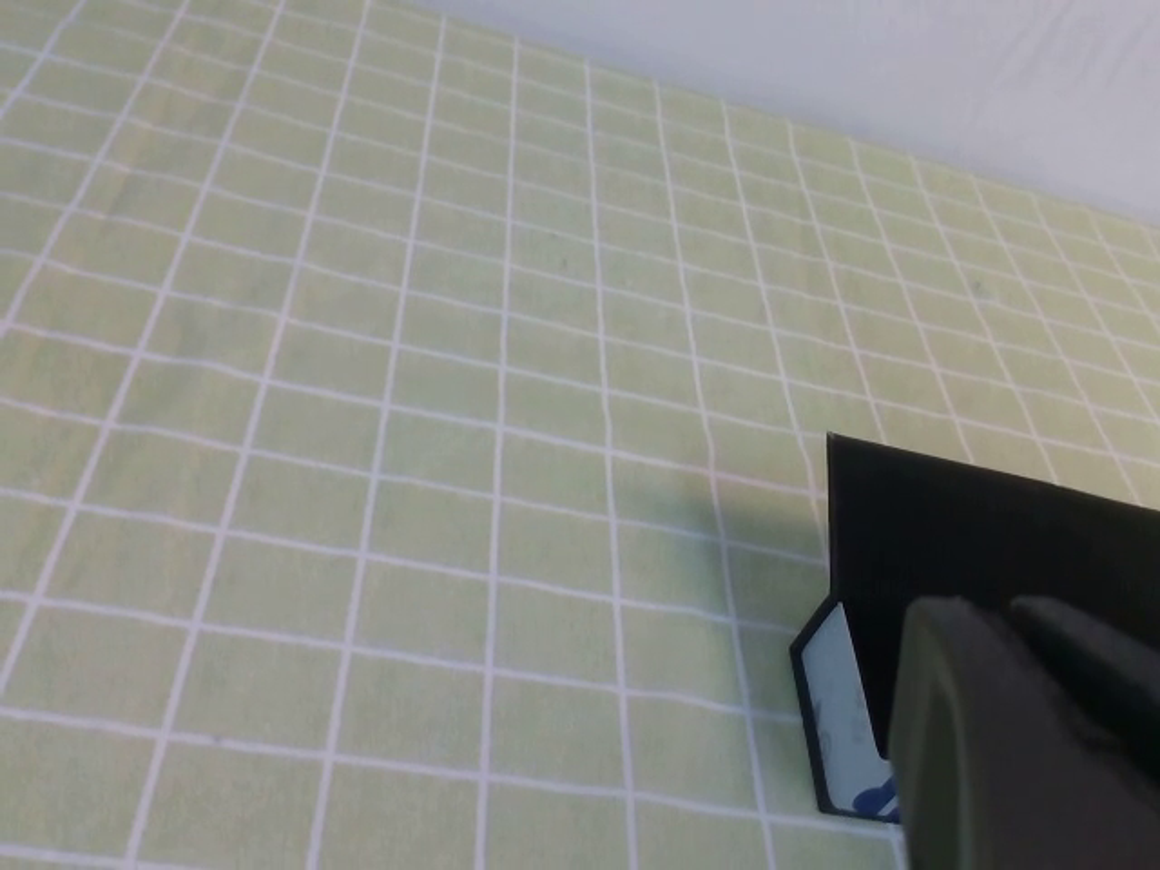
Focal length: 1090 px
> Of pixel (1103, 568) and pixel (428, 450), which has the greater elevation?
pixel (1103, 568)
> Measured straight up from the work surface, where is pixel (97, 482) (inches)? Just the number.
0.0
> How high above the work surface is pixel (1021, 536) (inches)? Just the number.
2.4
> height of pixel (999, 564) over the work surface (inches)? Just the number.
2.3
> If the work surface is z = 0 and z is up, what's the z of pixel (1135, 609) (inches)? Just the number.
2.3
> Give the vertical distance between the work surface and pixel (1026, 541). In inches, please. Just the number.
2.4
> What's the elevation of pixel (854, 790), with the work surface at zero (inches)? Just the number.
0.6
